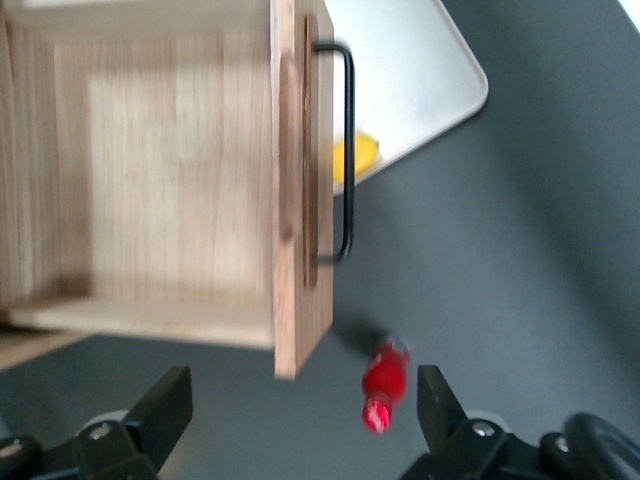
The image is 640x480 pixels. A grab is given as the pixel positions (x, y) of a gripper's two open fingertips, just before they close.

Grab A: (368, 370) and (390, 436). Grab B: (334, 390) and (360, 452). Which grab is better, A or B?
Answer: A

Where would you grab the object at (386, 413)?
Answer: [[360, 377], [407, 422]]

